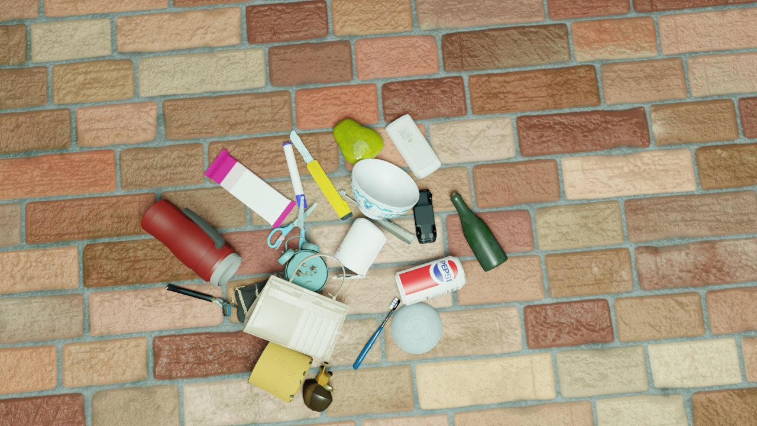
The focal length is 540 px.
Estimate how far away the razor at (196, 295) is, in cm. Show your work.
Edges: (168, 284), (230, 312)
True size parallel to the image plane ≈ 14.1 cm
Size in pixels = √((230 - 168)² + (312 - 284)²) = 68 px
Depth = focal length · true size / size in pixels = 540 · 14.1 / 68 = 112.0 cm
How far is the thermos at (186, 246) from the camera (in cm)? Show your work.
Edges: (151, 206), (232, 276)
True size parallel to the image plane ≈ 21.5 cm
Size in pixels = √((232 - 151)² + (276 - 206)²) = 107 px
Depth = focal length · true size / size in pixels = 540 · 21.5 / 107 = 108.5 cm
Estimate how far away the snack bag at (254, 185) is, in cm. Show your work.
Edges: (213, 161), (286, 217)
True size parallel to the image plane ≈ 19.4 cm
Size in pixels = √((286 - 213)² + (217 - 161)²) = 92 px
Depth = focal length · true size / size in pixels = 540 · 19.4 / 92 = 113.9 cm
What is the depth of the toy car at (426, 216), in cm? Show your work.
Edges: (420, 189), (427, 243)
True size parallel to the image plane ≈ 11.3 cm
Size in pixels = √((427 - 420)² + (243 - 189)²) = 54 px
Depth = focal length · true size / size in pixels = 540 · 11.3 / 54 = 113.0 cm
